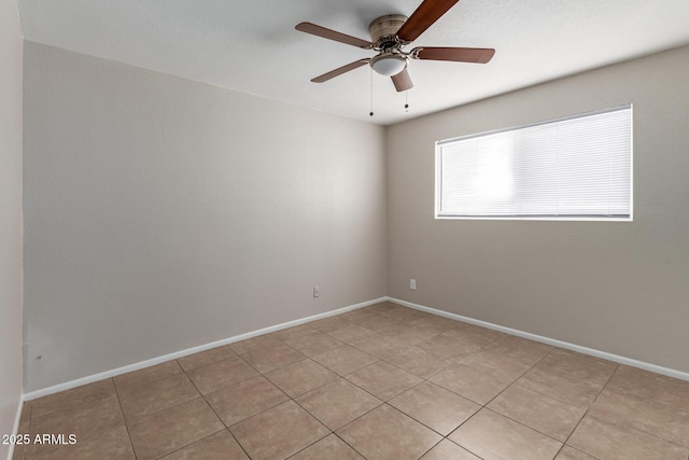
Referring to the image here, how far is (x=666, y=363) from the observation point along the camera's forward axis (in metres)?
2.44

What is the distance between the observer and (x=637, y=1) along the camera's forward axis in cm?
183

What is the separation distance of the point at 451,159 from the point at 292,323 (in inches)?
106

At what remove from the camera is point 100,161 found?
95.2 inches

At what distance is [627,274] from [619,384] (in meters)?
0.86

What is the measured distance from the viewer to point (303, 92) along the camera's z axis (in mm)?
3154

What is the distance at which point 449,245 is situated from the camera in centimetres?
383

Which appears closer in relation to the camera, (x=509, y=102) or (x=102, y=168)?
(x=102, y=168)

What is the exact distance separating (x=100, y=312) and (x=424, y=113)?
3812mm

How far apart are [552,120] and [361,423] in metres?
3.05

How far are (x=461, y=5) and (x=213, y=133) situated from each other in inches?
87.7

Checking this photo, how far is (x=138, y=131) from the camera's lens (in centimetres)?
257

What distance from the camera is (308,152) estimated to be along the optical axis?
12.0 ft

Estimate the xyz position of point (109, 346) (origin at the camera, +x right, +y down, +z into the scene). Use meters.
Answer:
(-1.81, 0.90, 2.46)

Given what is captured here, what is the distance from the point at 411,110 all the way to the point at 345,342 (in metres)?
2.71

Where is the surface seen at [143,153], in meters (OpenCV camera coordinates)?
(-1.63, -0.62, 2.60)

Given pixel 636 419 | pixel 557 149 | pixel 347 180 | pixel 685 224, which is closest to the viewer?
pixel 636 419

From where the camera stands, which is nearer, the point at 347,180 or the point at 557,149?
the point at 557,149

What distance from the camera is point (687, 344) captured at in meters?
2.36

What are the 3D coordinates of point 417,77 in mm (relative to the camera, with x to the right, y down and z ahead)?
(641, -1347, 2818)

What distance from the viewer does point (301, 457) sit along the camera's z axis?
1.64 metres

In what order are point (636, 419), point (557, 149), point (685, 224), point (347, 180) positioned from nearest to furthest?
point (636, 419), point (685, 224), point (557, 149), point (347, 180)

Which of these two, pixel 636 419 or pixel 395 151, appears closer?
pixel 636 419
